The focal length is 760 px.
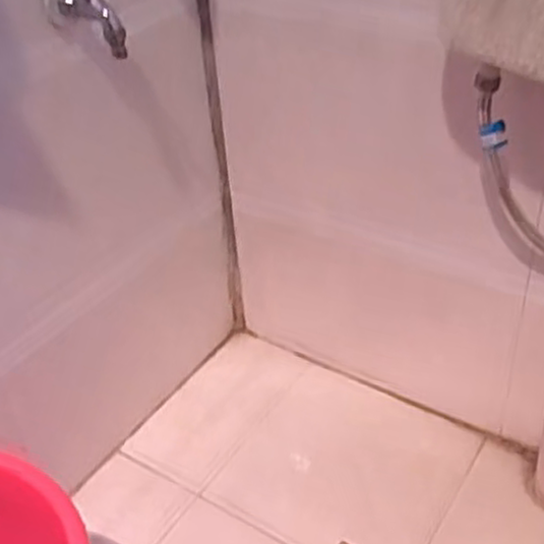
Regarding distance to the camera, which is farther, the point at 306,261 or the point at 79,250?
the point at 306,261

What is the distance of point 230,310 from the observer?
4.227 ft

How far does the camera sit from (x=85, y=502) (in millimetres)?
1050

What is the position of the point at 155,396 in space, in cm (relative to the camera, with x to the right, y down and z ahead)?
(-18.1, 19.3, 117.9)

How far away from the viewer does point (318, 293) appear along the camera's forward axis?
1208 millimetres

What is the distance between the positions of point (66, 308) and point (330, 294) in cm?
42.6

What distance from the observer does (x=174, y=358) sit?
3.921 ft

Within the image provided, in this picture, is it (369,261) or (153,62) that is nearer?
(153,62)

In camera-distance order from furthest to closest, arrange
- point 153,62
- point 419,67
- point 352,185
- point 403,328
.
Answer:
point 403,328
point 352,185
point 153,62
point 419,67

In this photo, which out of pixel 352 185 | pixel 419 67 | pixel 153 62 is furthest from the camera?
pixel 352 185

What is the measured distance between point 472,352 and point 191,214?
1.488 ft

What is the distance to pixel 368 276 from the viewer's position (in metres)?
1.131

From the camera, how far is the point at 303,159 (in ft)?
3.491

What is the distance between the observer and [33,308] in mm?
890

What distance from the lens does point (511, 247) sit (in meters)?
0.918

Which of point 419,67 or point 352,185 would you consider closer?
point 419,67

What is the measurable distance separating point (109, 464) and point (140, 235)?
1.126 ft

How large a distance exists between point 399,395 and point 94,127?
0.635 meters

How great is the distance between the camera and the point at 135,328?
42.74 inches

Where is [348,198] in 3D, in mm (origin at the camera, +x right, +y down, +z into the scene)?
(107, -103, 1063)

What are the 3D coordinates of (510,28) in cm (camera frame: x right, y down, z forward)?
(21.0, -21.3, 66.4)

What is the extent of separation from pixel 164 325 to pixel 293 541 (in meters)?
0.366

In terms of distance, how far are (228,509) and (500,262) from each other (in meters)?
0.502
